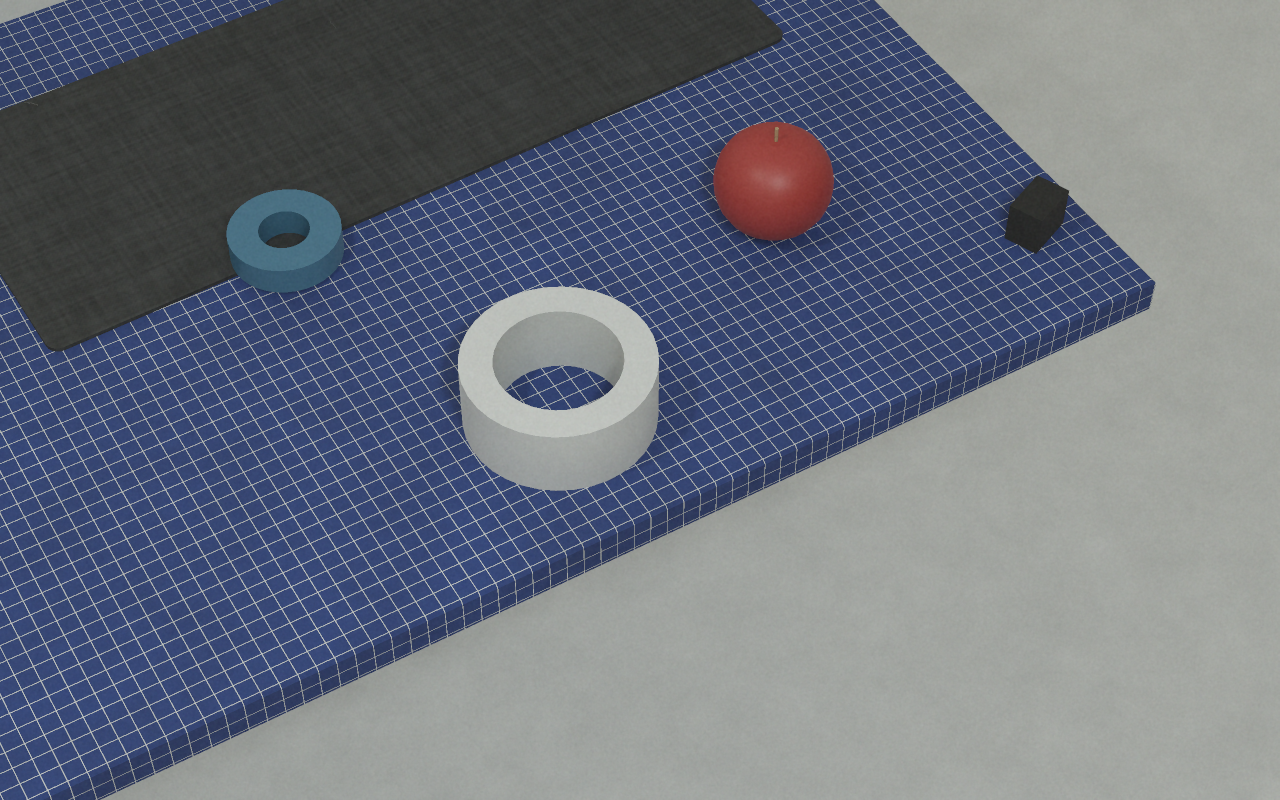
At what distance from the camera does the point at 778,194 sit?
4.830 ft

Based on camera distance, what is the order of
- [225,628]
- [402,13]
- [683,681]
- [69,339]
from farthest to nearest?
[683,681] → [402,13] → [69,339] → [225,628]

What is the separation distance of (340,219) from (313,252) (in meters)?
0.032

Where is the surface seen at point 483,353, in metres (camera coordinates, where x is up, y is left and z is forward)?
(0.027, 0.090, 1.395)

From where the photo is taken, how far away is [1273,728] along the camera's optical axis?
217.3 centimetres

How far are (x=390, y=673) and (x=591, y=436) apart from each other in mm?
902

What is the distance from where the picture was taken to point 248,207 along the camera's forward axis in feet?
4.952

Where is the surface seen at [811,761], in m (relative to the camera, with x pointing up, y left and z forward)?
(-0.321, -0.152, 2.149)

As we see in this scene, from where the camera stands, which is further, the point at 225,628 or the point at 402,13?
the point at 402,13

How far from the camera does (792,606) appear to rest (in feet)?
7.411

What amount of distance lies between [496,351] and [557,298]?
5.1 centimetres

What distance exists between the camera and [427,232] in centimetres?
152.6

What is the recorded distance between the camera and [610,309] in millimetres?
1418

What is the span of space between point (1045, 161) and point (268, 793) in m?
1.110

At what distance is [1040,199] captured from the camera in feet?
4.939

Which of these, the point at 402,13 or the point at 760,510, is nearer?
the point at 402,13

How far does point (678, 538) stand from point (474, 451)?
3.012 feet

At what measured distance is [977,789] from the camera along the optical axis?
2.131 m

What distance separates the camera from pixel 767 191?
147.2 cm

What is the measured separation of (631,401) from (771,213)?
17.8 centimetres

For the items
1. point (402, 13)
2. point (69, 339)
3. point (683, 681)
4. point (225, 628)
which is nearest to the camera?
point (225, 628)

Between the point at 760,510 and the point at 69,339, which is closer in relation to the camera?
the point at 69,339

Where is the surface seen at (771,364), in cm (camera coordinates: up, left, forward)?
(2.1, -7.9, 145.5)
